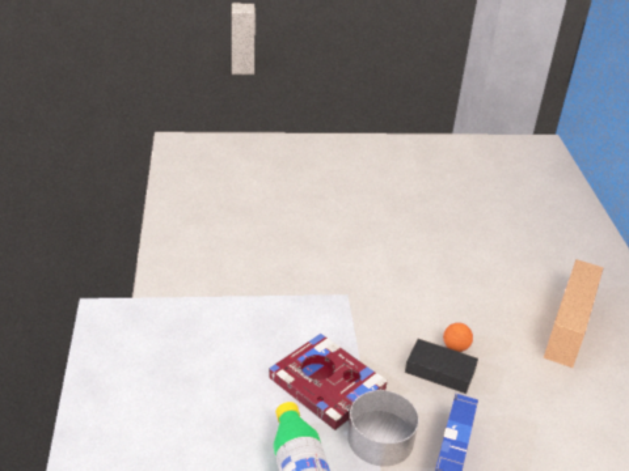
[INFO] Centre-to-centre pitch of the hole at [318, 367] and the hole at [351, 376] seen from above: 0.048 m
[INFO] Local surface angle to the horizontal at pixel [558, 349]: 90 deg
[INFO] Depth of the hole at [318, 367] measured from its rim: 0.019 m
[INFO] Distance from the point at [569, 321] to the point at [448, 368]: 0.186 m
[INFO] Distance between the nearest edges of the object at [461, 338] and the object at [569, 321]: 0.105 m
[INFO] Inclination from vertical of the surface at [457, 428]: 90 deg
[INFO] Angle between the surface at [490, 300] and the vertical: 90 deg
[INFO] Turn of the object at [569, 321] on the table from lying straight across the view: 66 deg
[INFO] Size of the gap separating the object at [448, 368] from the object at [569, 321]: 0.107 m
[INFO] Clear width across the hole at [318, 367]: 0.048 m
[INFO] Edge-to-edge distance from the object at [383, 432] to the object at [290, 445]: 0.043 m
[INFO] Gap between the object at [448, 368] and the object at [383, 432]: 0.083 m
